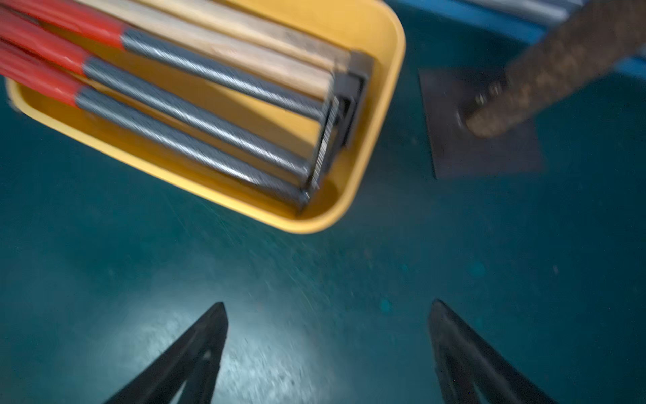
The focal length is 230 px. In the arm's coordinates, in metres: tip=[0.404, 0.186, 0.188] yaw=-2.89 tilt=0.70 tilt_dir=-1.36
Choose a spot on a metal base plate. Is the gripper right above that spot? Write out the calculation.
Metal base plate: pixel (465, 155)
Spot straight below the gripper: (321, 279)
Offset right in the image: about 0.185 m
Offset up in the image: about 0.144 m
Image right, in the arm's axes = (cos(yaw), sin(yaw)) = (cos(-2.89), sin(-2.89)) = (-0.969, -0.249)
Image up, in the arm's axes = (-sin(yaw), cos(yaw)) = (0.249, -0.969)
Move = offset right * image right + offset up * image up = 0.185 * (-0.969, -0.249) + 0.144 * (0.249, -0.969) = (-0.143, -0.186) m
Target = tip + move = (0.404, 0.186) + (-0.143, -0.186) = (0.261, 0.000) m
Length of the move = sqrt((-0.143)^2 + (-0.186)^2) = 0.235 m
Lined up (within 0.02 m)? 0.235 >= 0.02, so no
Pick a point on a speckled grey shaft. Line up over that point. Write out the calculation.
Speckled grey shaft: pixel (93, 101)
Spot straight below the gripper: (321, 279)
Offset right in the image: about -0.215 m
Offset up in the image: about 0.151 m
Image right, in the arm's axes = (cos(yaw), sin(yaw)) = (cos(-2.89), sin(-2.89)) = (-0.969, -0.249)
Image up, in the arm's axes = (-sin(yaw), cos(yaw)) = (0.249, -0.969)
Move = offset right * image right + offset up * image up = -0.215 * (-0.969, -0.249) + 0.151 * (0.249, -0.969) = (0.246, -0.093) m
Target = tip + move = (0.404, 0.186) + (0.246, -0.093) = (0.650, 0.093) m
Length of the move = sqrt(0.246^2 + (-0.093)^2) = 0.263 m
Lined up to begin with (within 0.02 m)? 0.263 >= 0.02, so no
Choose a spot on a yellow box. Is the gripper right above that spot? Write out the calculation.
Yellow box: pixel (357, 24)
Spot straight below the gripper: (321, 279)
Offset right in the image: about 0.038 m
Offset up in the image: about 0.273 m
Image right, in the arm's axes = (cos(yaw), sin(yaw)) = (cos(-2.89), sin(-2.89)) = (-0.969, -0.249)
Image up, in the arm's axes = (-sin(yaw), cos(yaw)) = (0.249, -0.969)
Move = offset right * image right + offset up * image up = 0.038 * (-0.969, -0.249) + 0.273 * (0.249, -0.969) = (0.031, -0.274) m
Target = tip + move = (0.404, 0.186) + (0.031, -0.274) = (0.435, -0.088) m
Length of the move = sqrt(0.031^2 + (-0.274)^2) = 0.276 m
Lined up (within 0.02 m)? 0.276 >= 0.02, so no
